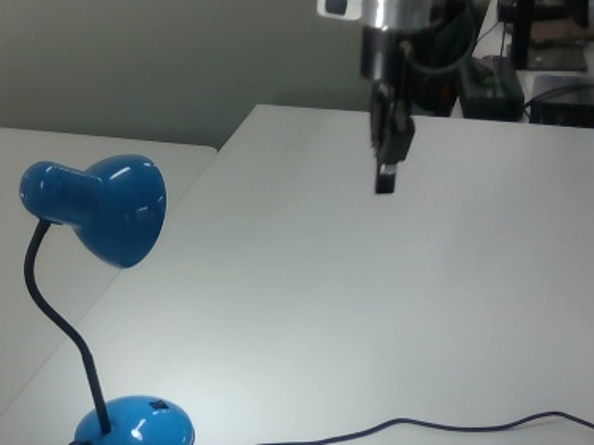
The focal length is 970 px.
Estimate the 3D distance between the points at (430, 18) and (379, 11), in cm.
5.1
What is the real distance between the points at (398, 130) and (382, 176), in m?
0.081
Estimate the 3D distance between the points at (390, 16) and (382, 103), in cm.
9.6
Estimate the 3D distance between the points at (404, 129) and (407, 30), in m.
0.097
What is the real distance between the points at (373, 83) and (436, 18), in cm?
8.7
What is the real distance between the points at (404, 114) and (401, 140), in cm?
2.7
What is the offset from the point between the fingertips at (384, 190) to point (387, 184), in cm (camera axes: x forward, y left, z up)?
-1.7, 0.0, 0.4
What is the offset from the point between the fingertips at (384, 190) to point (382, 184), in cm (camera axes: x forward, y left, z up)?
-1.9, 0.5, 0.4
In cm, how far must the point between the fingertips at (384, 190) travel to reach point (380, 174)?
2.4
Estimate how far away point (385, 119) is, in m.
1.028
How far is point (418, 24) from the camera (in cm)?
96.5
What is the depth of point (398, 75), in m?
0.994
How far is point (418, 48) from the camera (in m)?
0.984
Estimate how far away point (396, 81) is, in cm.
99.8
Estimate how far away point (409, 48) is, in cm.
98.3
